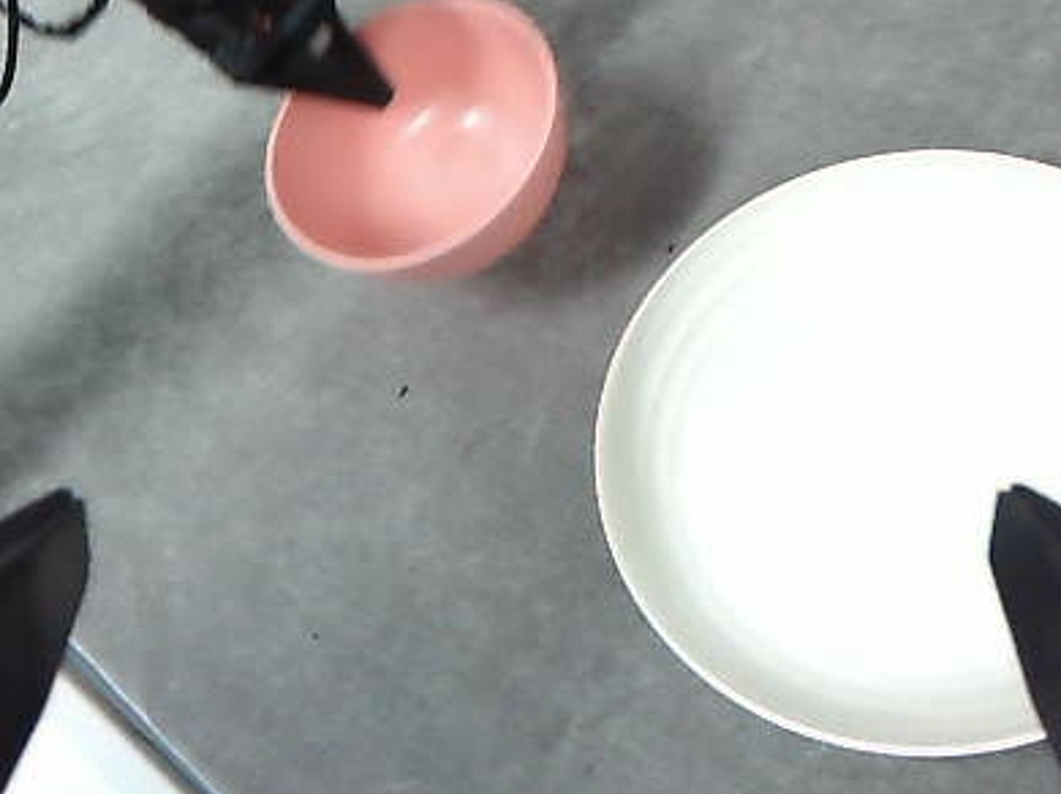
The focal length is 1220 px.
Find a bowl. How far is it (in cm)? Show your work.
Pixel: (414, 137)
Edges: (315, 256), (542, 37)
Apparent span = √((542 − 315)² + (256 − 37)²) = 315 px
Actual span ≈ 12.4 cm
Distance from the camera = focal length × actual span ÷ apparent span = 1220 × 12.4 ÷ 315 = 48.0 cm
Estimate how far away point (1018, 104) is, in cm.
45.9
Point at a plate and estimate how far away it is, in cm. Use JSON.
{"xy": [939, 444], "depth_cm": 39.6}
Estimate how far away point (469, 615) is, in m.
0.43
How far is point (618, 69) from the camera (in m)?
0.55
